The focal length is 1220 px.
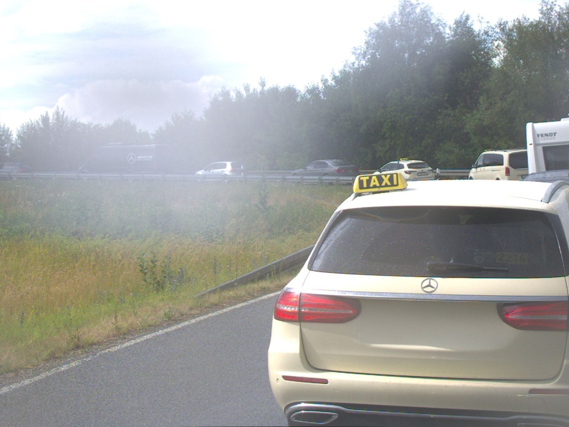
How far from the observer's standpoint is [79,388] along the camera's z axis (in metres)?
8.78

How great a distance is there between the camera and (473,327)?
5.60 m

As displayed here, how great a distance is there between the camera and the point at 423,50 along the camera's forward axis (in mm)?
77513

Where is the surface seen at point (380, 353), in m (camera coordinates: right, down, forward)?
(0.45, 0.65, 5.71)

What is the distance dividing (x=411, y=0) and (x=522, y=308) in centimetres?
7477

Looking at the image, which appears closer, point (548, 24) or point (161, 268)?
point (161, 268)

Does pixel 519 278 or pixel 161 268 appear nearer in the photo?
pixel 519 278

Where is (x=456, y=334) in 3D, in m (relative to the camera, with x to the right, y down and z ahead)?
(0.80, 0.56, 5.65)

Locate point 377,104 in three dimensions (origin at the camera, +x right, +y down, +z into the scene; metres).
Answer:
(5.87, -6.86, 77.06)

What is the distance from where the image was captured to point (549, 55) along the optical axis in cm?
7198

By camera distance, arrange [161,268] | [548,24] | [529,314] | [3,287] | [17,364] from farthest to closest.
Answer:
[548,24]
[161,268]
[3,287]
[17,364]
[529,314]

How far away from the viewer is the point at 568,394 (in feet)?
17.9

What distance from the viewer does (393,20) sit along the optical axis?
79.4 meters

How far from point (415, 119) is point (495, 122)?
565 cm

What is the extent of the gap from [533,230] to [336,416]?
127 centimetres

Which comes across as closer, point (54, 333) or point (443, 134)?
point (54, 333)

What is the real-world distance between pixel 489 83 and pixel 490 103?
2989mm

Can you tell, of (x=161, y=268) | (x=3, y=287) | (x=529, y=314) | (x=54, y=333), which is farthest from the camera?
(x=161, y=268)

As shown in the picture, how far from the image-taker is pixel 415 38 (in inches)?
3017

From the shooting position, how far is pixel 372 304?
5662 mm

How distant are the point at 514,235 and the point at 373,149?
71498 millimetres

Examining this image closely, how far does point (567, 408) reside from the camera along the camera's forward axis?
18.0 ft

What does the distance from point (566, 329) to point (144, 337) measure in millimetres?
6601
